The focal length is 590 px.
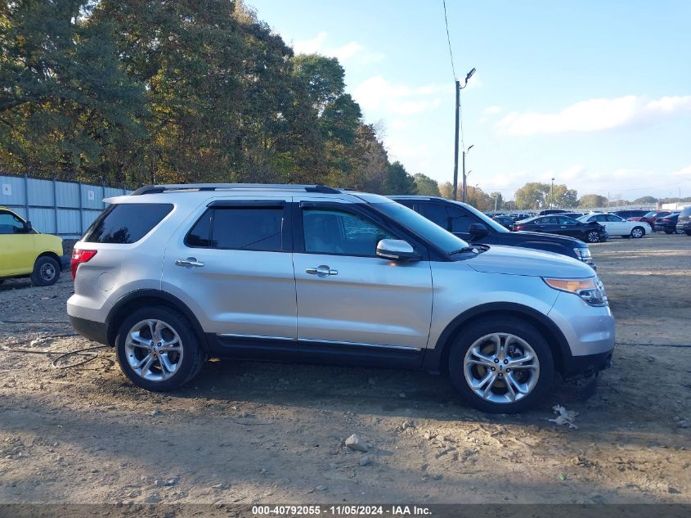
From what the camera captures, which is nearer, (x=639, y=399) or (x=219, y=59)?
(x=639, y=399)

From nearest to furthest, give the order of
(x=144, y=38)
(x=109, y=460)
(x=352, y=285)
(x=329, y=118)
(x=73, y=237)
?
(x=109, y=460) → (x=352, y=285) → (x=73, y=237) → (x=144, y=38) → (x=329, y=118)

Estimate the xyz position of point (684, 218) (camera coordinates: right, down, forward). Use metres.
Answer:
(20.54, -2.43, 35.66)

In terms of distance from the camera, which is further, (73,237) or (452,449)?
(73,237)

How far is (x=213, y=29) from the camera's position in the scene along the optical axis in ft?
90.2

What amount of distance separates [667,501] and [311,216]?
11.3 ft

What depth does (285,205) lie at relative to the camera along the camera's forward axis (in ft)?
17.8

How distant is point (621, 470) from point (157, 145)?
27953 millimetres

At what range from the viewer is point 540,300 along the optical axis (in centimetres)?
480

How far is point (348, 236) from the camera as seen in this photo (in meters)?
5.24

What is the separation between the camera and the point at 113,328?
561cm

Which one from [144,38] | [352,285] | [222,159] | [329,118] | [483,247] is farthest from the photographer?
[329,118]

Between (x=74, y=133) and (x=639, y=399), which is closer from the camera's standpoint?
(x=639, y=399)

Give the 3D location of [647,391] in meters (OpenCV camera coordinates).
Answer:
(2.79, 1.22, 5.43)

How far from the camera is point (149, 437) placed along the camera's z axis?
14.7 feet

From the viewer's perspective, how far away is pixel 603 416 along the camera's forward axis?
4.89m

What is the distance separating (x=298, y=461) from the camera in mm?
4090

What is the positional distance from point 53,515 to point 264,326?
2.26 metres

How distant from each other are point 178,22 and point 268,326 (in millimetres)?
24374

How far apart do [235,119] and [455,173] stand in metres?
11.7

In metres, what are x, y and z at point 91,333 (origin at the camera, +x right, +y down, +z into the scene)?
(-2.45, 0.72, 5.67)

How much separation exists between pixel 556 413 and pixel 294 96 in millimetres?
35217

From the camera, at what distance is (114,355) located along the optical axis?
261 inches
